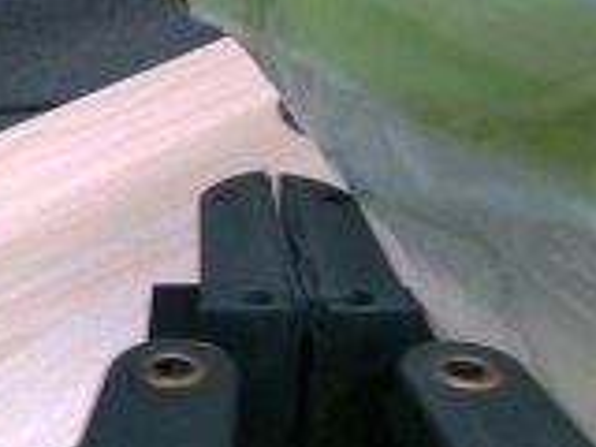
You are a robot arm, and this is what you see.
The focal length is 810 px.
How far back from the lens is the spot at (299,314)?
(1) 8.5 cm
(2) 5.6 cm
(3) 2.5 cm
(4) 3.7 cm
1

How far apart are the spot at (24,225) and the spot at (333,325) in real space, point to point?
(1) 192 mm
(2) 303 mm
2

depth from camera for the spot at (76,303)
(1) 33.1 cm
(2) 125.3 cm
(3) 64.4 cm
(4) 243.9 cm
1

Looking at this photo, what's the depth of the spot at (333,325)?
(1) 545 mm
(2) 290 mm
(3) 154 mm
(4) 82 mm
4

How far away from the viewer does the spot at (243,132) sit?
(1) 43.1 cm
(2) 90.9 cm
1

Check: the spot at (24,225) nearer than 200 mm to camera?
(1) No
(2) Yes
1

